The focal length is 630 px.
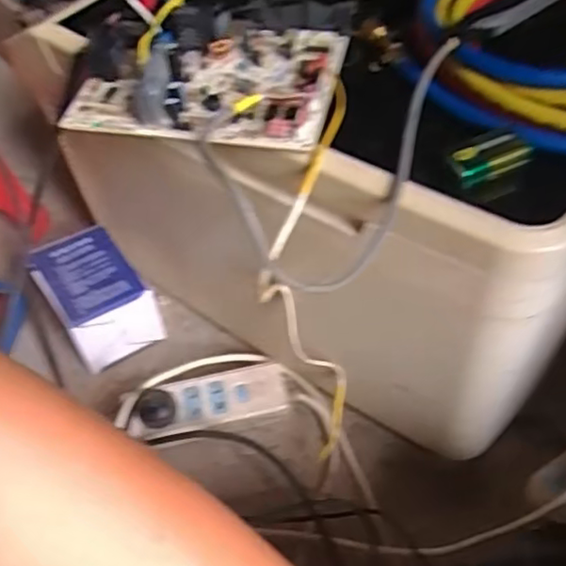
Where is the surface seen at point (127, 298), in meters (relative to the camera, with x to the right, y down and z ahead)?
(-0.151, 0.016, 0.624)

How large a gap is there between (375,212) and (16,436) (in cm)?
25.7

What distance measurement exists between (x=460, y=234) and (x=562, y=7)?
224 millimetres

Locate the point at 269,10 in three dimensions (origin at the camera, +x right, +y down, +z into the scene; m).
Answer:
(-0.010, -0.219, 0.531)

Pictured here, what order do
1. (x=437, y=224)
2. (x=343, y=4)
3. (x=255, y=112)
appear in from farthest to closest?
(x=343, y=4), (x=255, y=112), (x=437, y=224)

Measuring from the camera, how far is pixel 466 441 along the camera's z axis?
522 millimetres

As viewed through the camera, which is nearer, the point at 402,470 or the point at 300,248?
the point at 300,248

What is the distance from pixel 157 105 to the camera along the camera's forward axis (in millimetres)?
415

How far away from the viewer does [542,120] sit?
1.248 ft

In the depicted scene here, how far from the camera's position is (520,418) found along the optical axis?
0.59 m

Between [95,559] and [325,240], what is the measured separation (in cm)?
28.1

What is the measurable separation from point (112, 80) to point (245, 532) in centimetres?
33.2

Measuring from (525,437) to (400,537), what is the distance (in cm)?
15.8

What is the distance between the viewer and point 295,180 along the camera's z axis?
418 millimetres

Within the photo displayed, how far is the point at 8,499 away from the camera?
187 millimetres

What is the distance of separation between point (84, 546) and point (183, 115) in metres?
0.30

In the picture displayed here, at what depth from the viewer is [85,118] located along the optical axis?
42.8 centimetres

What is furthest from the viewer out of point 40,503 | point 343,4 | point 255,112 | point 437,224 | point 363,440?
point 363,440

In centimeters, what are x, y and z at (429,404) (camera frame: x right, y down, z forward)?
(11.9, 9.9, 50.3)

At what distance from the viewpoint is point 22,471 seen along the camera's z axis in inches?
7.41

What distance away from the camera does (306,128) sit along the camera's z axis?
15.64 inches

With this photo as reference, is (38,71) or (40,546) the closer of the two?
(40,546)

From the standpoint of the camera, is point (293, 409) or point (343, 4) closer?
point (343, 4)
